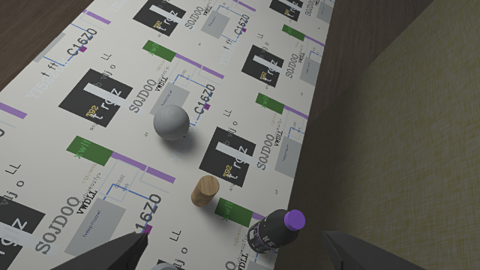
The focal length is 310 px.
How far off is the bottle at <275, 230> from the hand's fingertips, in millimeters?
373 mm

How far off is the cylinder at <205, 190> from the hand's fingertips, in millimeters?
400 mm

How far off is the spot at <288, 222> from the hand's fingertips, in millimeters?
348 mm

